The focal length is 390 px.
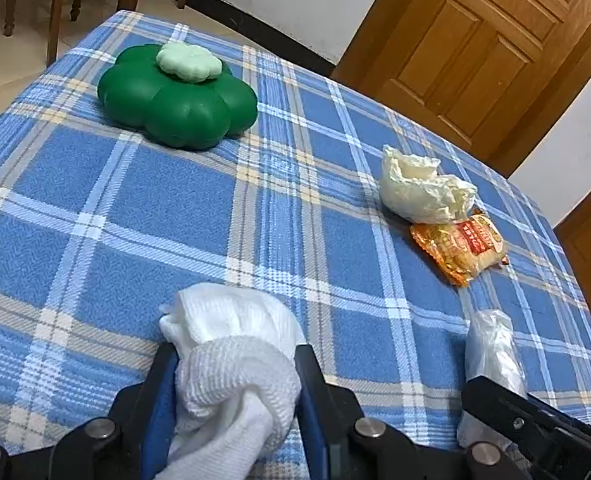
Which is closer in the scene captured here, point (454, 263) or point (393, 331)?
point (393, 331)

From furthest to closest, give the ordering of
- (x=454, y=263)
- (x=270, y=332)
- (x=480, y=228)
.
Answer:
(x=480, y=228) > (x=454, y=263) > (x=270, y=332)

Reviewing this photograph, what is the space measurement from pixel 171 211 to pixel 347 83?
189.2 cm

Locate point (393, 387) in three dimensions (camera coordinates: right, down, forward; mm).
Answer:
(46, 66, 164)

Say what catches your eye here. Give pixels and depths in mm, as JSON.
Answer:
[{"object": "blue checked tablecloth", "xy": [69, 241], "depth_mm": 135}]

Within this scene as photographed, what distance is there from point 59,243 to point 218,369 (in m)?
0.089

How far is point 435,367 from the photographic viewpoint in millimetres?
184

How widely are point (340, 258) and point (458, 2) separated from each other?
6.394 feet

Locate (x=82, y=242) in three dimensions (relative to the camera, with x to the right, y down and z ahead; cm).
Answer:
(-8.4, 0.0, 13.7)

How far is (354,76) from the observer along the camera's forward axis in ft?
6.123

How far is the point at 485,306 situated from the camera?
0.242 m

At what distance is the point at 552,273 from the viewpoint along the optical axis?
1.145 feet

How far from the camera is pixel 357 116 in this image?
338mm

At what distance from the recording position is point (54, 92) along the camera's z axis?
7.27 inches

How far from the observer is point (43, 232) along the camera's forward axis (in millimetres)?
131

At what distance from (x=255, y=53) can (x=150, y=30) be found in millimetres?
100

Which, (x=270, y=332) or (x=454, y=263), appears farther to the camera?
(x=454, y=263)

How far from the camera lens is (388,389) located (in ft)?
0.534
